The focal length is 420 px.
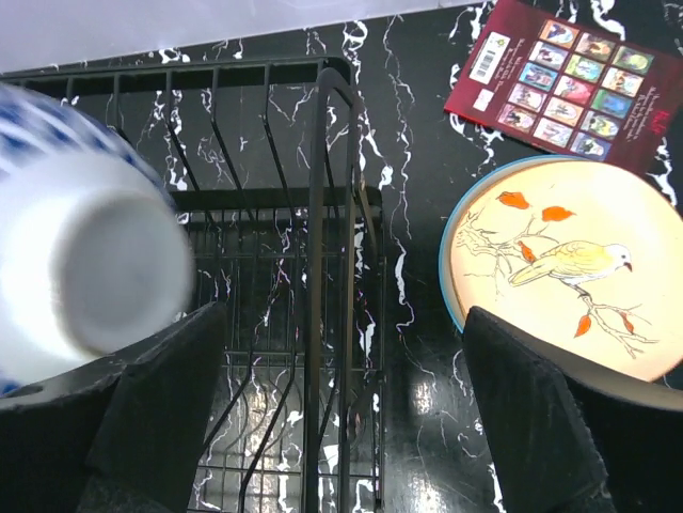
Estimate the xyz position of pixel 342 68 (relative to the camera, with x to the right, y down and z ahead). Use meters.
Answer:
(-0.002, -0.081, 0.176)

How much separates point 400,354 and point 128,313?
306 mm

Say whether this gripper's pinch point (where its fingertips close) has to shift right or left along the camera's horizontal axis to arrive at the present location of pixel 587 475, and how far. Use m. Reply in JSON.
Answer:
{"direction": "right", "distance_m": 0.044}

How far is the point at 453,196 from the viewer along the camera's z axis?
1.335 ft

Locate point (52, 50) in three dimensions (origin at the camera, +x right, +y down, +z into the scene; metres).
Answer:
(-0.338, -0.242, 0.477)

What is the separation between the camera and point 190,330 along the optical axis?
119 millimetres

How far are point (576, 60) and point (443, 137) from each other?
0.484 feet

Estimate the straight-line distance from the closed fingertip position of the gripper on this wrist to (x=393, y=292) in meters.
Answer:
0.254

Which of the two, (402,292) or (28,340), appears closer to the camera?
(28,340)

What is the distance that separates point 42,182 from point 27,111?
0.081ft

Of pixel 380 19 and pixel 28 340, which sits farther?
pixel 380 19

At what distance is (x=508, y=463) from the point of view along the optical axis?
0.108 m

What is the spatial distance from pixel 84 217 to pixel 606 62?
47.0cm

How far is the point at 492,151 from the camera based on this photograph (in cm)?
41.0

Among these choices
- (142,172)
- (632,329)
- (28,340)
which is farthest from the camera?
(632,329)

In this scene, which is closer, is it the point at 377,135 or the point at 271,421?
the point at 271,421

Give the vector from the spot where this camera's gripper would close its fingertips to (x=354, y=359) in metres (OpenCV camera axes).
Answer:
(0.010, 0.073, 0.242)

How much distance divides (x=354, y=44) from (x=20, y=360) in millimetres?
447

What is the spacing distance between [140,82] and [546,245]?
1.092 ft

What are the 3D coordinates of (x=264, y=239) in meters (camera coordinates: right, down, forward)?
(-0.083, -0.021, 0.426)

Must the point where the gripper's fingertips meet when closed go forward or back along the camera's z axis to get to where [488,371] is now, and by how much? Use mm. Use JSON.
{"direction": "back", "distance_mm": 27}

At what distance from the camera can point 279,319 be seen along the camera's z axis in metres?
0.408

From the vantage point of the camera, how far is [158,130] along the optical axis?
46.6cm

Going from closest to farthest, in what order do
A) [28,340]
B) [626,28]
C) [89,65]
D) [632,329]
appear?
[28,340], [632,329], [626,28], [89,65]

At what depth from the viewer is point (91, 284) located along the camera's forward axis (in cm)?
10.5

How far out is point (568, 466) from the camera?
7.8 centimetres

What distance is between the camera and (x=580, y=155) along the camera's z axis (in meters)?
0.392
